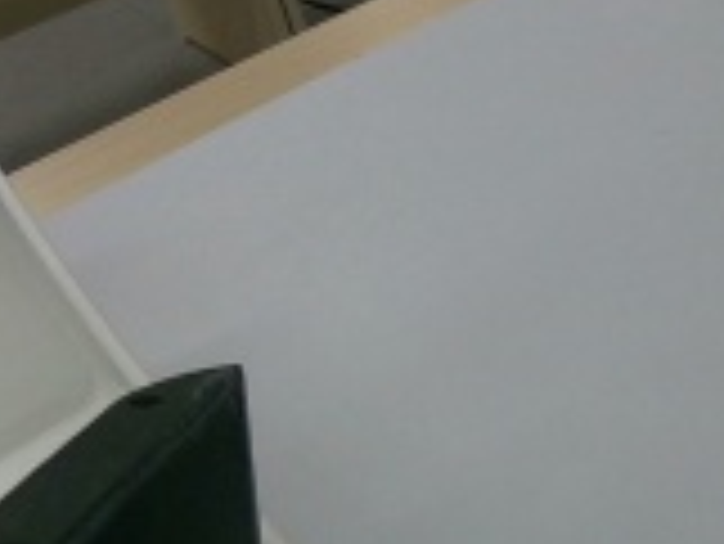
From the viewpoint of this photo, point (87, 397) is 0.312 m away.
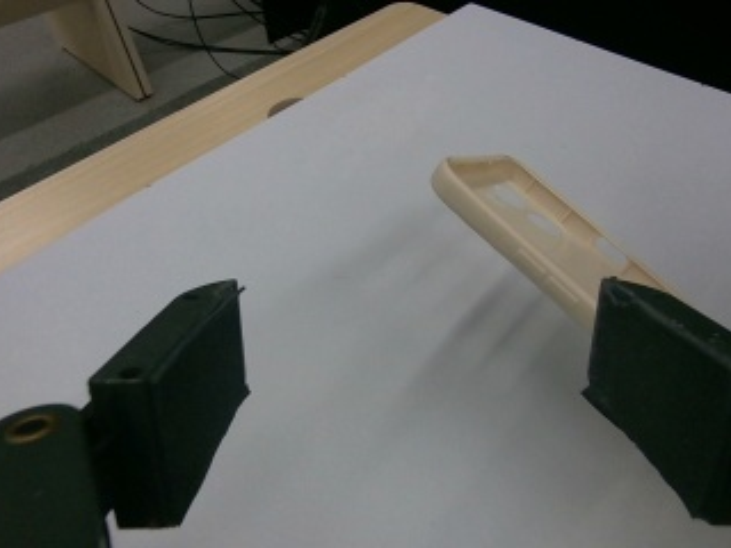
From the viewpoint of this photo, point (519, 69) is 0.444 m away.
